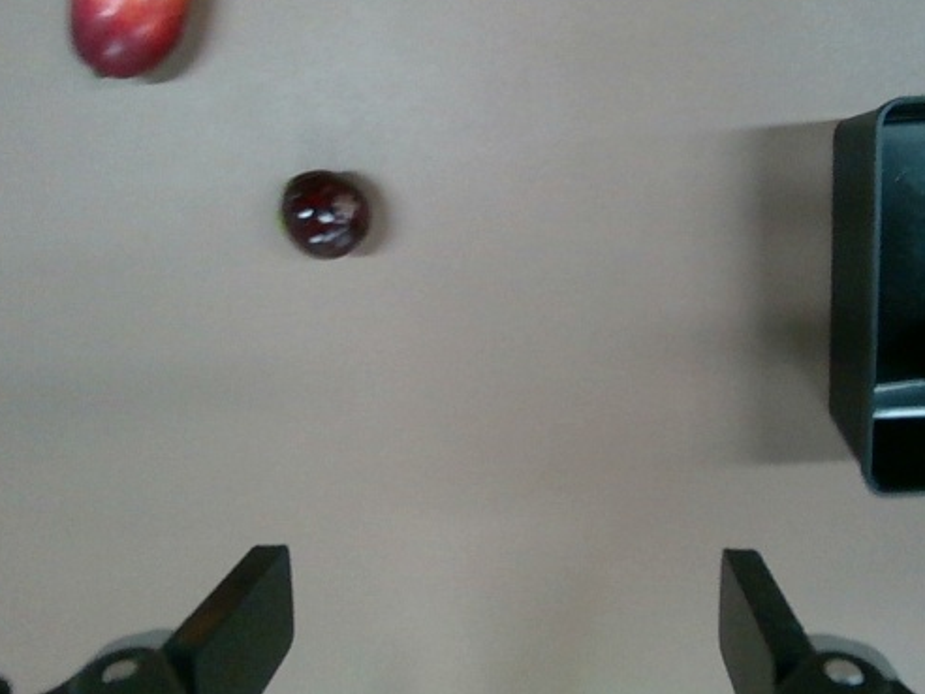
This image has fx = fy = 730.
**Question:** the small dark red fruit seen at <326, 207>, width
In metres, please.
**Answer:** 0.058

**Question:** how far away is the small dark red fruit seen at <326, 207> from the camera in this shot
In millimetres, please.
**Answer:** 484

